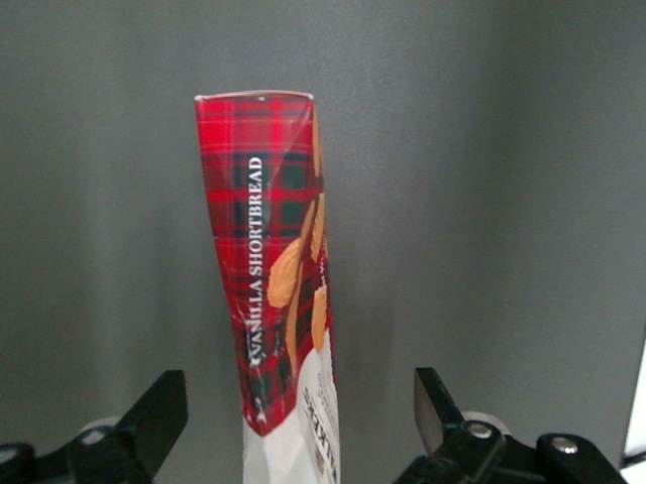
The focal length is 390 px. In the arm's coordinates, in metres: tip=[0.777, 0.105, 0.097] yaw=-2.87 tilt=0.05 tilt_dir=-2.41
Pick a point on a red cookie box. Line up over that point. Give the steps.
Red cookie box: pixel (278, 314)
Where the gripper would land: (296, 372)
Error right in the image ≈ -0.006 m
Error up in the image ≈ 0.030 m
Image right, in the arm's axes = (cos(yaw), sin(yaw)) = (cos(-2.87), sin(-2.87)) = (-0.963, -0.268)
Image up, in the arm's axes = (-sin(yaw), cos(yaw)) = (0.268, -0.963)
Move = error right * image right + error up * image up = -0.006 * (-0.963, -0.268) + 0.030 * (0.268, -0.963) = (0.014, -0.027) m
New position = tip + move = (0.777, 0.105) + (0.014, -0.027) = (0.791, 0.078) m
Length of the move = sqrt(0.014^2 + (-0.027)^2) = 0.030 m
Already lined up (within 0.02 m)? 0.030 >= 0.02, so no
